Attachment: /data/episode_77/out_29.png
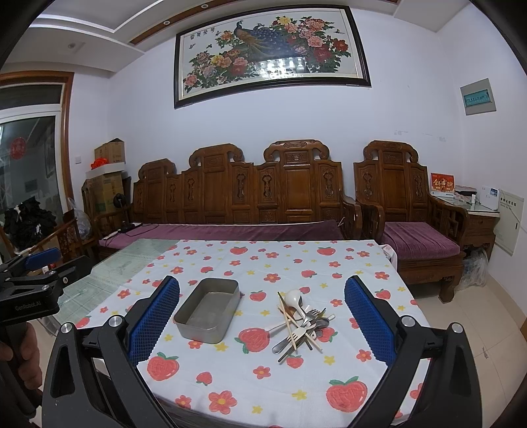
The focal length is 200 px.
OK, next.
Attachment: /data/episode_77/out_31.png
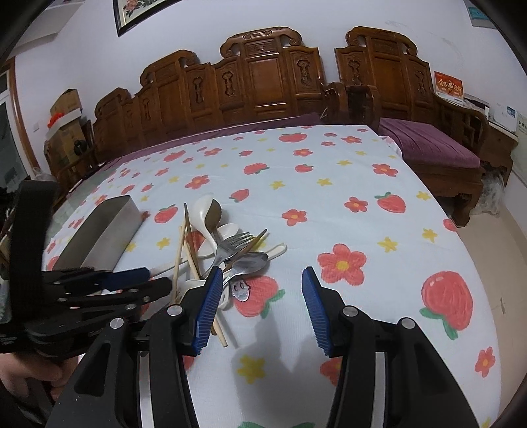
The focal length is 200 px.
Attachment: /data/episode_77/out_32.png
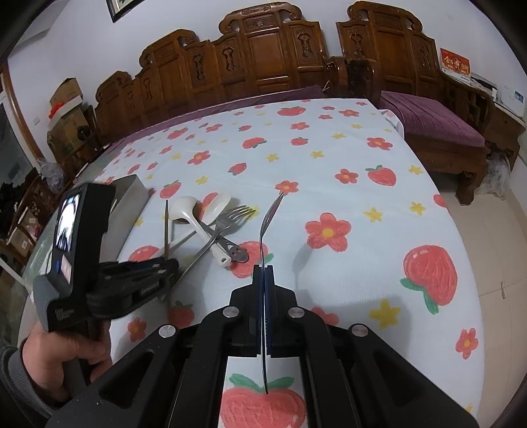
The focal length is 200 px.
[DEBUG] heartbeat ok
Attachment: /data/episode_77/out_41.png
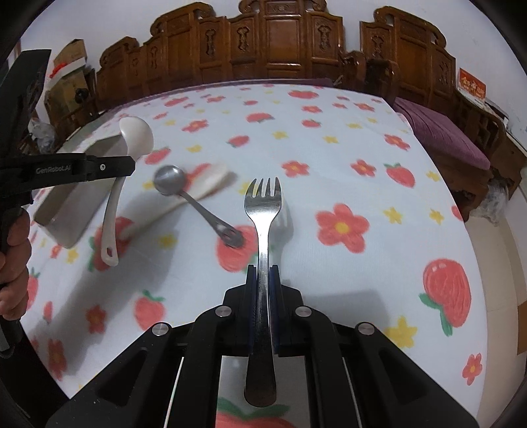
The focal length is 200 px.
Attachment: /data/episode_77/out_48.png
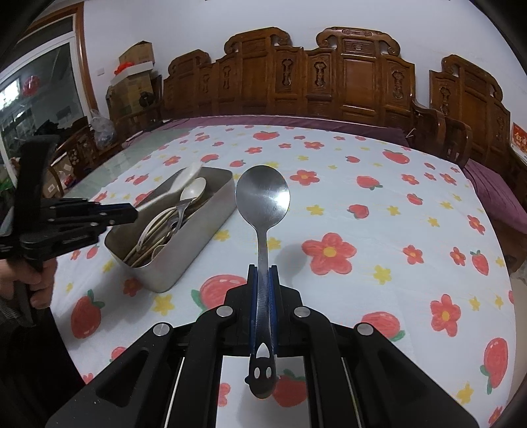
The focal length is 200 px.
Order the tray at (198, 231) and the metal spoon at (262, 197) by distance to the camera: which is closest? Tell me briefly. The metal spoon, I think.
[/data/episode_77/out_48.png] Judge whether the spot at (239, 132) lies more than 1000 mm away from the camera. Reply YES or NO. NO
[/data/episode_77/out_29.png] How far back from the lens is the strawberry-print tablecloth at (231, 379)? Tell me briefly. Approximately 309 mm.
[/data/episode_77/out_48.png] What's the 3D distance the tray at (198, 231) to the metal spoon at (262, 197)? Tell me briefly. About 133 mm apart.
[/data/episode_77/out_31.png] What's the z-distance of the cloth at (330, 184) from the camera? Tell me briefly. The depth is 322 mm.
